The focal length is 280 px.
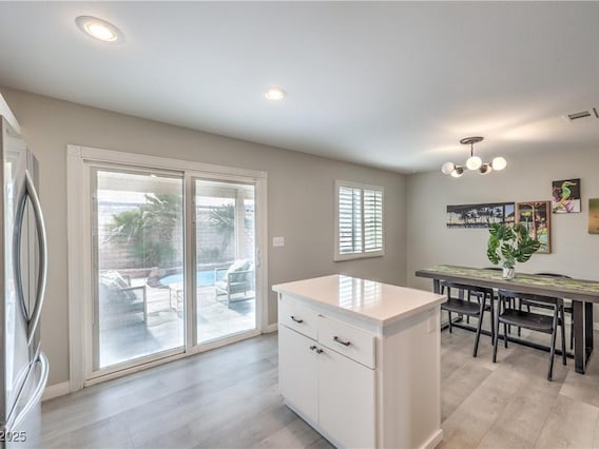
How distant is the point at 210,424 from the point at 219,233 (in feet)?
6.20

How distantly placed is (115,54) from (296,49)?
1.11m

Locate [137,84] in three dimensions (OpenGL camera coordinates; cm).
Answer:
(-121, 104, -214)

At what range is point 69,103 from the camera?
2.44 metres

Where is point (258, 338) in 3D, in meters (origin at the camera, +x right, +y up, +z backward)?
(-0.50, -1.41, -3.53)

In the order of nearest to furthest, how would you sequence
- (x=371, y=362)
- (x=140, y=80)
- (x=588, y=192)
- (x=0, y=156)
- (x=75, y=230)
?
1. (x=0, y=156)
2. (x=371, y=362)
3. (x=140, y=80)
4. (x=75, y=230)
5. (x=588, y=192)

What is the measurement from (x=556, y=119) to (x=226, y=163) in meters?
3.45

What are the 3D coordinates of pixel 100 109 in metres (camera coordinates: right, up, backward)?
(-1.78, 1.04, -2.58)

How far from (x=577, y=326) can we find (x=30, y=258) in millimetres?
4226

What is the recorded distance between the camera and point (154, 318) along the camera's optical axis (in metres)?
2.95

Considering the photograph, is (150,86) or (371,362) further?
(150,86)

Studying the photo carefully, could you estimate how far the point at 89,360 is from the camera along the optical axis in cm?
254

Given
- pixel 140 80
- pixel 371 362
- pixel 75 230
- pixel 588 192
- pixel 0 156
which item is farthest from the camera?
pixel 588 192

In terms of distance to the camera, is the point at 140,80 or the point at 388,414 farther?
the point at 140,80

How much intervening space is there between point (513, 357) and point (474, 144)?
2516 mm

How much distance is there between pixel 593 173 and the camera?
12.3 ft

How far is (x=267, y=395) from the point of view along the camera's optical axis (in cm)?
234

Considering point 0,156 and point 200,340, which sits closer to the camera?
point 0,156

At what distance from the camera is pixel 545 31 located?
4.89 feet

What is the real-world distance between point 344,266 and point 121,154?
11.2 ft

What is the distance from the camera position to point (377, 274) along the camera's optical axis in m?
5.30

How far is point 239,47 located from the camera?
1.68 meters

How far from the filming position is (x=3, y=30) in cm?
154
